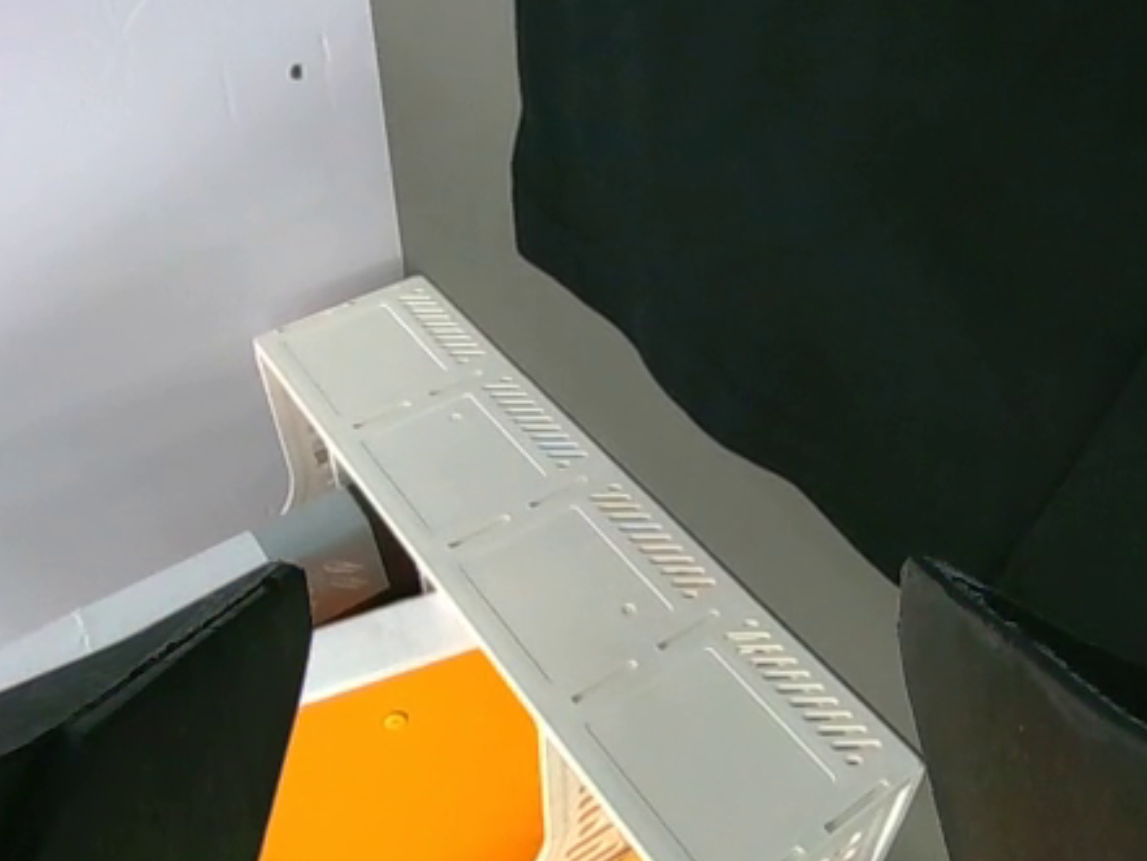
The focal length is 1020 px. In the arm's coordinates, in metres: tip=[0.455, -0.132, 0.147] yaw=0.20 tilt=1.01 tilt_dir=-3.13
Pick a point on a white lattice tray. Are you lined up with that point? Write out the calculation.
White lattice tray: pixel (711, 750)
Spot straight below the gripper: (1121, 333)
Offset right in the image ~ -0.050 m
Offset up in the image ~ -0.167 m
Image right, in the arm's axes = (cos(yaw), sin(yaw)) = (cos(0.20), sin(0.20)) = (0.980, 0.199)
Image up, in the arm's axes = (-sin(yaw), cos(yaw)) = (-0.199, 0.980)
Move = offset right * image right + offset up * image up = -0.050 * (0.980, 0.199) + (-0.167) * (-0.199, 0.980) = (-0.016, -0.174) m
Goal = tip + move = (0.455, -0.132) + (-0.016, -0.174) = (0.439, -0.306) m
Length of the move = sqrt((-0.016)**2 + (-0.174)**2) = 0.175 m
Lined up (within 0.02 m)? 0.175 >= 0.02, so no
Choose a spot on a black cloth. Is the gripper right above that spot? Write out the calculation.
Black cloth: pixel (976, 159)
Spot straight below the gripper: (1121, 333)
Offset right in the image ~ -0.040 m
Offset up in the image ~ 0.020 m
Image right, in the arm's axes = (cos(yaw), sin(yaw)) = (cos(0.20), sin(0.20)) = (0.980, 0.199)
Image up, in the arm's axes = (-sin(yaw), cos(yaw)) = (-0.199, 0.980)
Move = offset right * image right + offset up * image up = -0.040 * (0.980, 0.199) + 0.020 * (-0.199, 0.980) = (-0.043, 0.012) m
Goal = tip + move = (0.455, -0.132) + (-0.043, 0.012) = (0.412, -0.120) m
Length of the move = sqrt((-0.043)**2 + 0.012**2) = 0.045 m
Lined up (within 0.02 m)? 0.045 >= 0.02, so no
